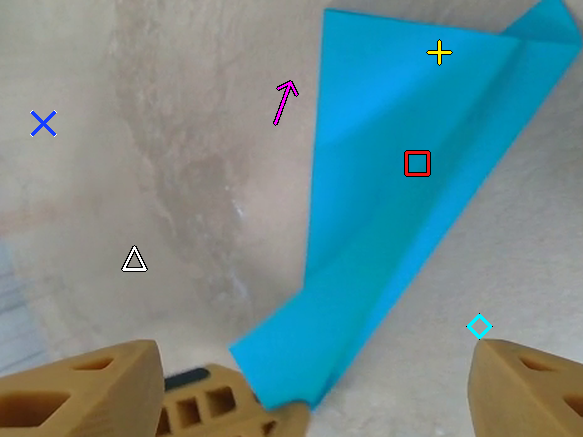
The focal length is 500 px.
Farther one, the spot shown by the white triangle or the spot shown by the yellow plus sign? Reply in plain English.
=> The spot shown by the white triangle, I'd say.
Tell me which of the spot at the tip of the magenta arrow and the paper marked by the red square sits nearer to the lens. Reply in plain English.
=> The paper marked by the red square, by the look of it.
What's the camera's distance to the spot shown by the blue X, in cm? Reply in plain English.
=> Roughly 40.4 centimetres from the viewpoint.
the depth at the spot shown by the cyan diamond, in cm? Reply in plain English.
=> Around 15.0 centimetres.
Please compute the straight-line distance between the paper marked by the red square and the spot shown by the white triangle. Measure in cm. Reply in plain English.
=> It comes to 24.4 centimetres.
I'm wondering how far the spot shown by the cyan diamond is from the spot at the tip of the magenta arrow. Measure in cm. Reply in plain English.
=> approx 10.5 centimetres
